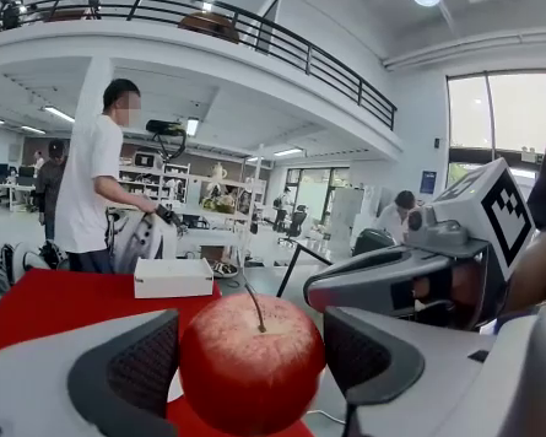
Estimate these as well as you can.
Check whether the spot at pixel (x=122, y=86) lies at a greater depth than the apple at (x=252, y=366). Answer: yes
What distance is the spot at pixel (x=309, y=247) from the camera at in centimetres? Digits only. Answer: 153.4
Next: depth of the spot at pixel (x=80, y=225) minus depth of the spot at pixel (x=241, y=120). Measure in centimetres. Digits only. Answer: -309.1
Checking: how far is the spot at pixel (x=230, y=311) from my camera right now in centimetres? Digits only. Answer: 7.7
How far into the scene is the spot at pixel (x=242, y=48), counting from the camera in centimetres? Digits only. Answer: 171.9
